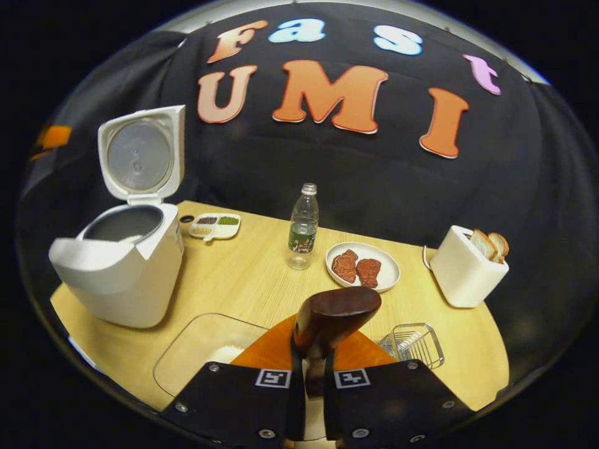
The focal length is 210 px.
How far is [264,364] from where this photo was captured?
0.068 metres

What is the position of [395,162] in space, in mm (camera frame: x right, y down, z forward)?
(323, -243, 598)

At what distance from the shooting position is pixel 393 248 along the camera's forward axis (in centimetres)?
60.9

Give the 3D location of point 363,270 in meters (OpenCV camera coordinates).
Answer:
(0.157, 0.128, 0.463)

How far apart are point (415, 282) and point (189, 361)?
21.47 inches

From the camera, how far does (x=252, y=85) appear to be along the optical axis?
56.1 cm

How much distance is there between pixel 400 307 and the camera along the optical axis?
0.365 m

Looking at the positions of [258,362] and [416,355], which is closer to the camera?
[258,362]

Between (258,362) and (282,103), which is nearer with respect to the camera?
(258,362)

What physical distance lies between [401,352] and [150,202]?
63.7 cm

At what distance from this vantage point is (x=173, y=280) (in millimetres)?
327

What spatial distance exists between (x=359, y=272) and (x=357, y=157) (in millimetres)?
430

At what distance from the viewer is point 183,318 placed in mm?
287

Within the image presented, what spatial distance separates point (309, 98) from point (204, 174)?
0.563 m

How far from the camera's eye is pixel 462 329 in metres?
0.278

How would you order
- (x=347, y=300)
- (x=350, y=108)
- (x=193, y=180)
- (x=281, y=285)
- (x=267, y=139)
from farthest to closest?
(x=193, y=180), (x=267, y=139), (x=350, y=108), (x=281, y=285), (x=347, y=300)

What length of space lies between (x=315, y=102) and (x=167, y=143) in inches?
19.33

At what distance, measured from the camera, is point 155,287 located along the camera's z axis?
9.51 inches

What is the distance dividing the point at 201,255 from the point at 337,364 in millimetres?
493

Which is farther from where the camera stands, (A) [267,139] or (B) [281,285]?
(A) [267,139]

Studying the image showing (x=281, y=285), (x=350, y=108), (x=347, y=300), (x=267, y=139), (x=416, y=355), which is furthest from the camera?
(x=267, y=139)

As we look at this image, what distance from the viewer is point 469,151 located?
0.485 metres

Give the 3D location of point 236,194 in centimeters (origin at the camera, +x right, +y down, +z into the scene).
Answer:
(-26.8, -14.2, 80.8)
